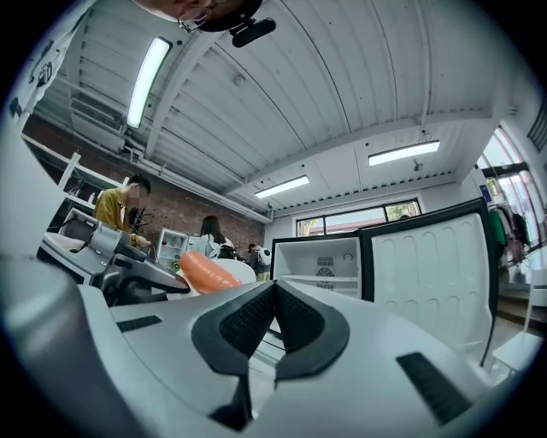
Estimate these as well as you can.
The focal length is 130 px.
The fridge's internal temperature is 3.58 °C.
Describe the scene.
A gripper with dark, textured fingers points into a large room with a white ribbed ceiling and bright strip lights. A small fridge with a white interior is ahead, and a rounded orange object is to its left. People, including one in a yellow top, are in the background near a brick wall.

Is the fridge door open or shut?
The fridge door is open.

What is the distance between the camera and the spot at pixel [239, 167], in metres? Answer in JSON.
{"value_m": 2.47}

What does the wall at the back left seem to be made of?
It seems to be made of brick.

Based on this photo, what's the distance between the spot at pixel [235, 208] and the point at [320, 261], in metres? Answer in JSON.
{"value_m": 3.16}

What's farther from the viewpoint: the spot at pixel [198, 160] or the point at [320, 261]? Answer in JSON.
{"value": "spot at pixel [198, 160]"}

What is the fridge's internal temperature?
3.58 °C

